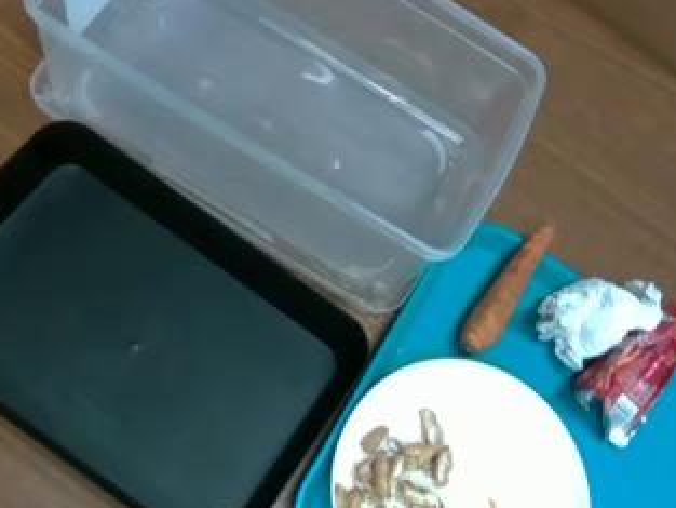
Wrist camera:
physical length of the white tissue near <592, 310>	9 centimetres.
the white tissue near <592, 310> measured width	5 centimetres.
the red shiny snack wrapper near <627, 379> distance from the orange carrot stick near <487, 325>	11 centimetres.
